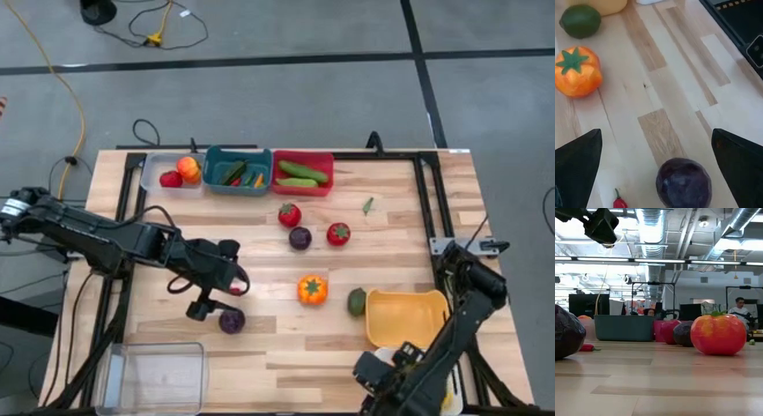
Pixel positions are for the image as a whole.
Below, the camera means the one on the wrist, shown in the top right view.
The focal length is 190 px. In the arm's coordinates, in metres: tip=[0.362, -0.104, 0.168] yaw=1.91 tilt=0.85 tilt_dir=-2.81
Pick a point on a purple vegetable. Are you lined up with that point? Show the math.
Purple vegetable: at (683, 182)
Where the gripper would land, going straight down: (647, 178)
Gap right in the image ≈ 0.037 m
Gap up in the image ≈ -0.011 m
Image right, in the arm's axes = (cos(yaw), sin(yaw)) = (cos(1.91), sin(1.91)) = (-0.333, 0.943)
Image up, in the arm's axes = (-sin(yaw), cos(yaw)) = (-0.943, -0.333)
Move = gap right · image right + gap up · image up = 0.037 · (-0.333, 0.943) + (-0.011) · (-0.943, -0.333) = (-0.002, 0.039) m
New position = tip + move = (0.362, -0.104) + (-0.002, 0.039) = (0.360, -0.065) m
Length of the move = √((-0.002)² + 0.039²) = 0.039 m
Lined up (within 0.02 m)? 0.039 ≥ 0.02, so no
